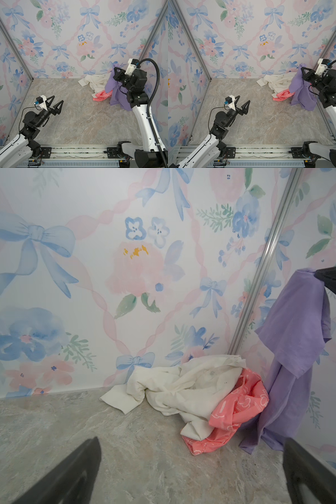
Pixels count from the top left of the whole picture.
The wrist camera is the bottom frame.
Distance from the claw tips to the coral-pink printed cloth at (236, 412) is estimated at 412 mm.
